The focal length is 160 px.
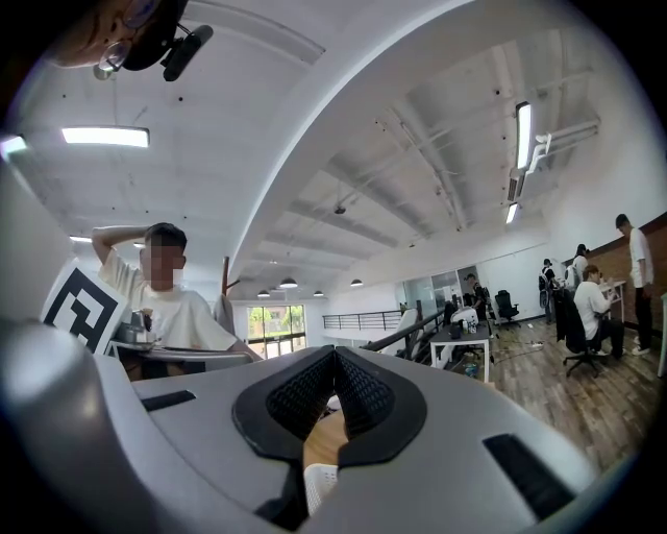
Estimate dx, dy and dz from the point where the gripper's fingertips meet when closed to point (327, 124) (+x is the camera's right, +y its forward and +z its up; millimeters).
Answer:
(-27, 453, 702)

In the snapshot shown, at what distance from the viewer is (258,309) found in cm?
574.2

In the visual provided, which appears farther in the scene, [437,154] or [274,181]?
[437,154]

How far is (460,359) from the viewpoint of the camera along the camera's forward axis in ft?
7.245

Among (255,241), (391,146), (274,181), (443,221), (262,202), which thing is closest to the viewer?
(274,181)

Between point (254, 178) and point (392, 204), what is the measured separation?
2.927 metres

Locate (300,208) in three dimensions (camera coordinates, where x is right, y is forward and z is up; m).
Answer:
(-0.760, 3.263, 1.324)

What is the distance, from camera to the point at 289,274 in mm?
6327

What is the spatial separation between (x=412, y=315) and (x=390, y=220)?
3100 mm

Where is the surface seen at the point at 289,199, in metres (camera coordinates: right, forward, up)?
(-0.329, 1.040, 0.490)

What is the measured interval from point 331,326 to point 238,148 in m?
6.472

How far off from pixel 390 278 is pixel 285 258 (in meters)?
3.935

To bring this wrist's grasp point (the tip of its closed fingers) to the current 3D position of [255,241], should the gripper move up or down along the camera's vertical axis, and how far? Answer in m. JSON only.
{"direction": "up", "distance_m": 0.346}

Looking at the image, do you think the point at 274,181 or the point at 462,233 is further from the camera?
the point at 462,233

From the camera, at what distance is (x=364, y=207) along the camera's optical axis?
3.476 m

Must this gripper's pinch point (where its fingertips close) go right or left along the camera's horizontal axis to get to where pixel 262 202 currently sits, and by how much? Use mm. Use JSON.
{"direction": "left", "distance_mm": 523}

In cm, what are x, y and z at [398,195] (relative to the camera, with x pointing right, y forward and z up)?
(137.0, 308.6, 158.2)

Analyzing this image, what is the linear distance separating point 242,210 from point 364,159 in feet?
8.227

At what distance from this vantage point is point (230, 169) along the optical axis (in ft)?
6.271

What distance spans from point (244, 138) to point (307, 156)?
1.702m

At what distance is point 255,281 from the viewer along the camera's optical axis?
591.7 centimetres

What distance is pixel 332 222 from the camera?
12.744 feet

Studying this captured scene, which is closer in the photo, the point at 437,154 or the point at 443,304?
the point at 437,154

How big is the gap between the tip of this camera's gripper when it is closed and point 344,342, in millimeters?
6861

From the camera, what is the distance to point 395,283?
18.851 ft

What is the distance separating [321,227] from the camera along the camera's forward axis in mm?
4172

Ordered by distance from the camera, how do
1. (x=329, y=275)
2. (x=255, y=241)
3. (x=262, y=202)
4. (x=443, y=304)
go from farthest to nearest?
(x=329, y=275)
(x=443, y=304)
(x=255, y=241)
(x=262, y=202)
